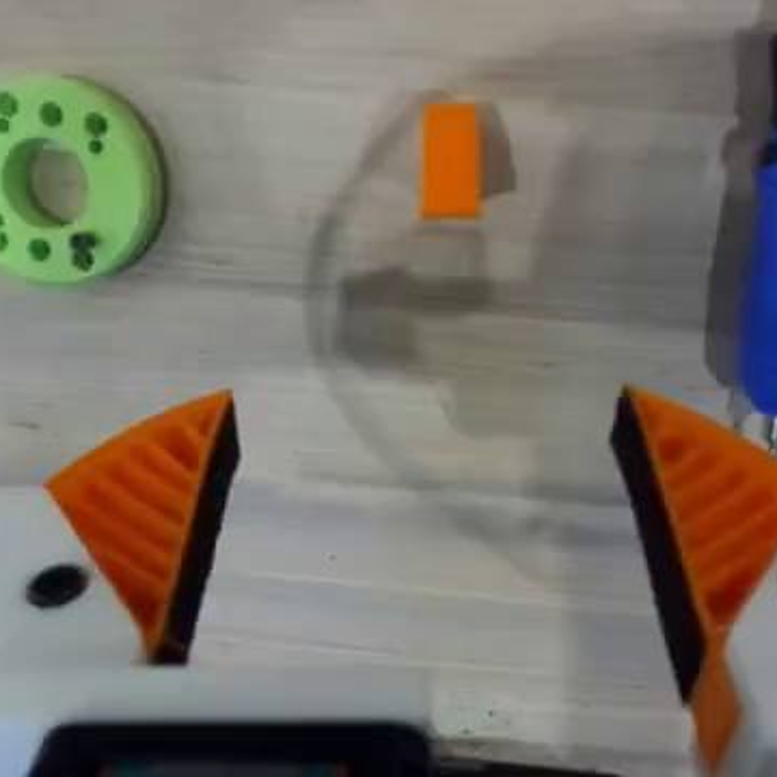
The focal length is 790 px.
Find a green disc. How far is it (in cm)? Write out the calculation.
Position in the image: (39, 111)
Opposite edges: (56, 76), (56, 283)
Span in the image = 283 − 76 = 207 px
True span ≈ 8.6 cm
Depth = focal length × true span / span in the image = 790 × 8.6 / 207 = 32.8 cm
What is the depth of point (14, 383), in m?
0.383
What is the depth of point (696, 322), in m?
0.354
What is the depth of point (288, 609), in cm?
40.8
